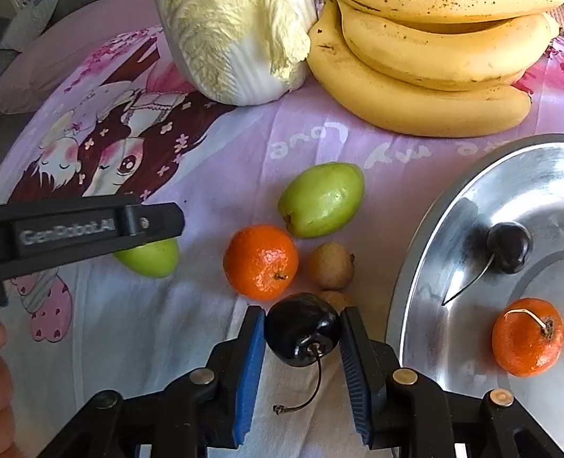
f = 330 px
Guess how far point (249, 118) is from the lens. (in cm) Roughly is fine. Reply in plain English. -> The camera depth at point (249, 118) is 24 centimetres.
Which of the two, point (255, 302) or point (431, 258), is further from the camera? Reply in plain English. -> Ranking point (255, 302) and point (431, 258) by depth, the farther comes out as point (255, 302).
Looking at this photo, what's the depth of point (417, 321) (cm)? Roughly is fine. Reply in plain English. -> The camera is separated from point (417, 321) by 13 centimetres.
distance camera point (71, 358)
(in cm) Roughly is fine. Reply in plain English. -> Relative to the camera, point (71, 358) sits at a depth of 19 centimetres.
I'd like to know which is nearer the camera: point (159, 389) or point (330, 409). Reply in plain English. -> Checking point (159, 389) against point (330, 409), the one with less depth is point (330, 409).
